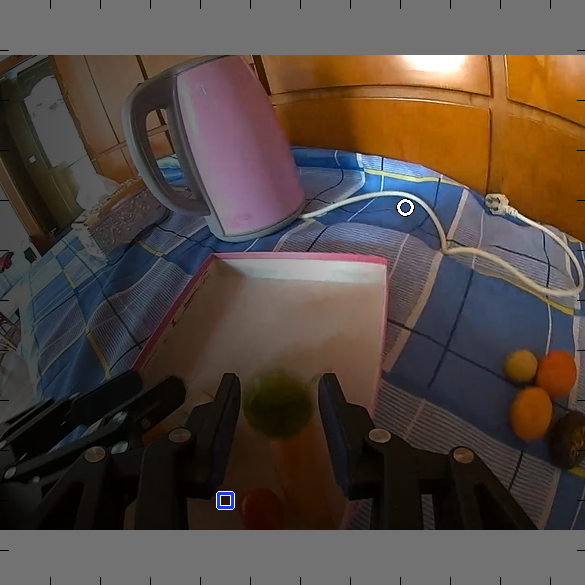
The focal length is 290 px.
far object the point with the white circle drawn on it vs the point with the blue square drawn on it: the point with the white circle drawn on it
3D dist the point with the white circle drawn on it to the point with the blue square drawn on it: 37 cm
